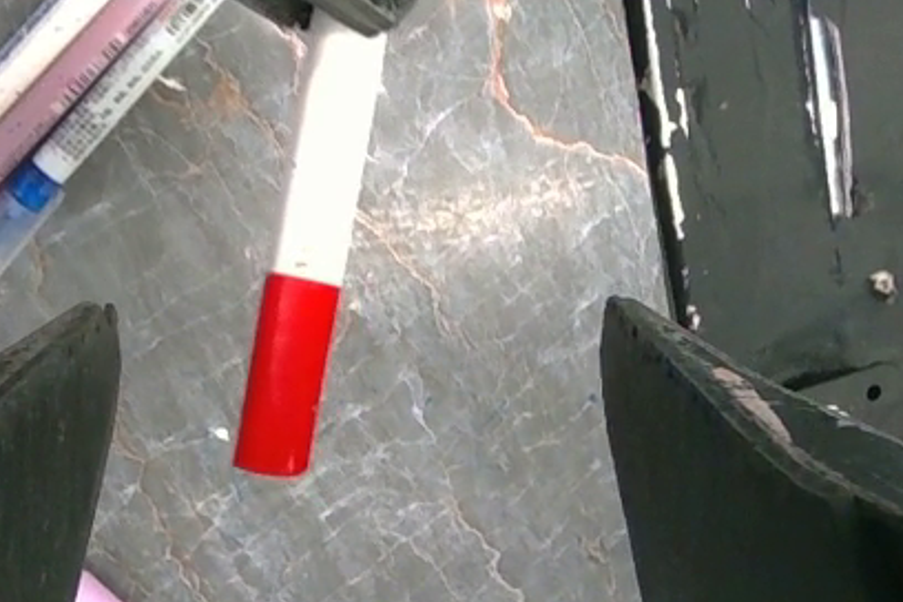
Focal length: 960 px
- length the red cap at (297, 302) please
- 3.0 centimeters
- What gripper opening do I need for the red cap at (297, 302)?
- 1.1 centimeters
